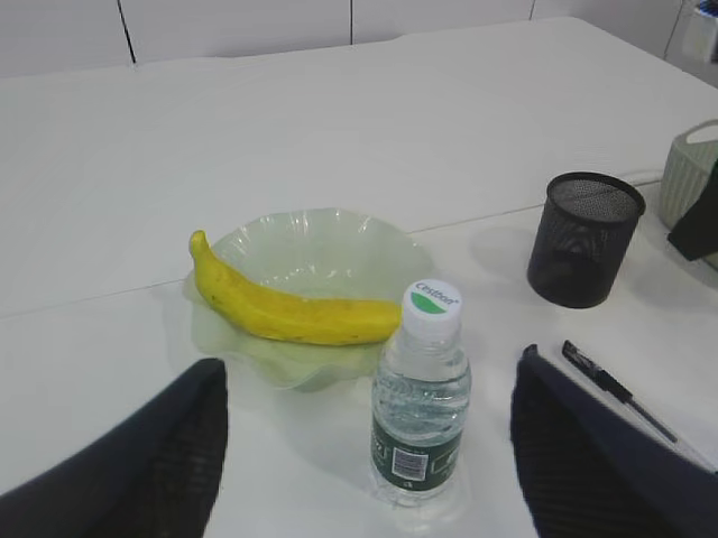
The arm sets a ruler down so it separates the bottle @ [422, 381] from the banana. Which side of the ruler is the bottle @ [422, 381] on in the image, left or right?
right
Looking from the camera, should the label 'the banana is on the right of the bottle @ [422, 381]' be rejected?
yes
